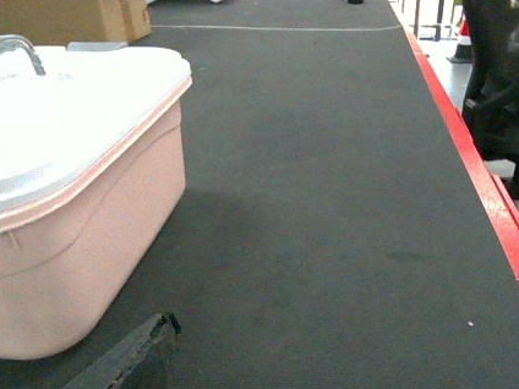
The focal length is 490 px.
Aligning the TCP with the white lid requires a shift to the left.
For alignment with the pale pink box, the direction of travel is left.
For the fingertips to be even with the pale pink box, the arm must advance 7.6 in.
